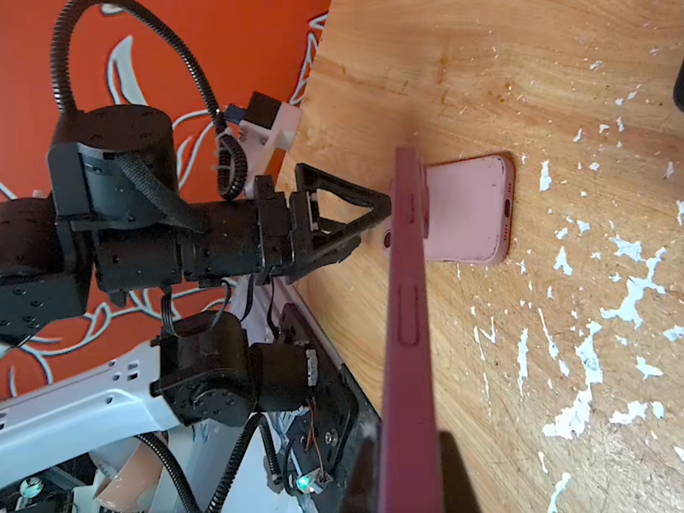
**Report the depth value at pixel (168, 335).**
~49.4 centimeters

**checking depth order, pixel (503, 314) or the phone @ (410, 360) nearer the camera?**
The phone @ (410, 360)

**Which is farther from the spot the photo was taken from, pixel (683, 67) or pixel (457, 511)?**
Pixel (683, 67)

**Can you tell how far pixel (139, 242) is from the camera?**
~37.2 centimeters

